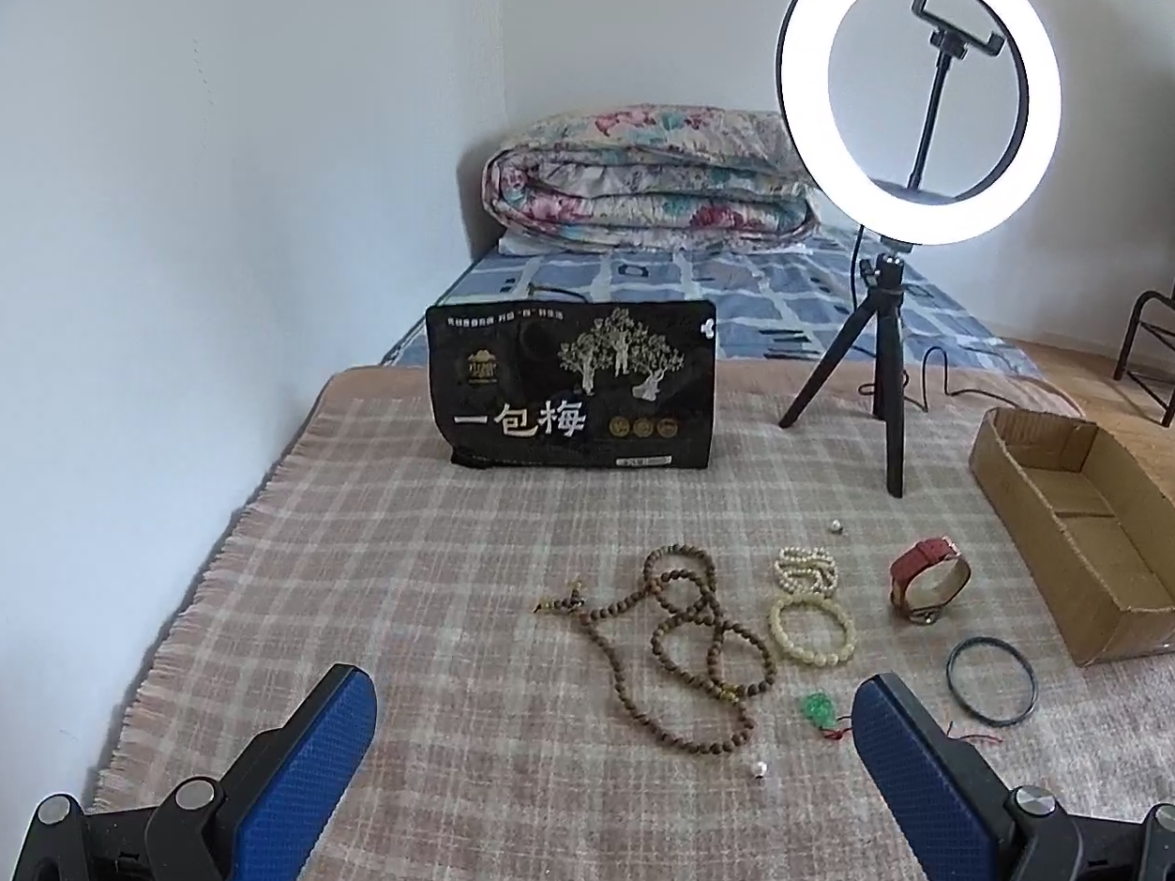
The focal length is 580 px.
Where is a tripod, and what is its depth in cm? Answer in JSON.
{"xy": [884, 279], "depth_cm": 41.2}
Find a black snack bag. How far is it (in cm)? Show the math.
Location: (530, 381)
Edges: (429, 383), (713, 384)
Size in the image = √((713 - 429)² + (384 - 383)²) = 284 px
True size ≈ 23.4 cm
Distance = focal length · true size / size in the image = 580 · 23.4 / 284 = 47.8 cm
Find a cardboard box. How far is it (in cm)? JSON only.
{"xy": [1066, 474], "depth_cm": 45.9}
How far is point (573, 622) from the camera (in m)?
0.365
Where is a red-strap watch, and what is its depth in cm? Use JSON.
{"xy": [921, 600], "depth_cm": 35.4}
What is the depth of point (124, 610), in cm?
31.4
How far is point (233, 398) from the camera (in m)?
0.454
